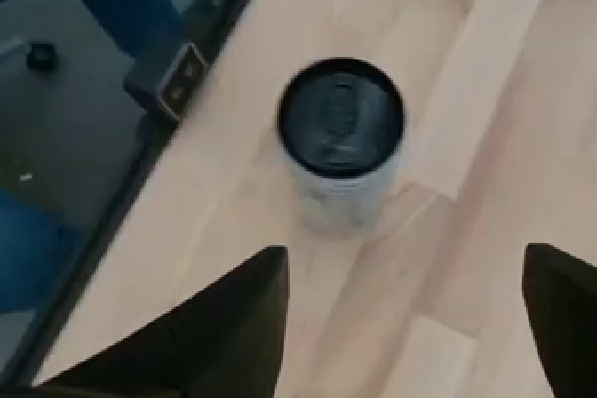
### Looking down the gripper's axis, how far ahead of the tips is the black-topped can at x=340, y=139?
about 0.135 metres

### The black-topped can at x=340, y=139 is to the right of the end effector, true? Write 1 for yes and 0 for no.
0

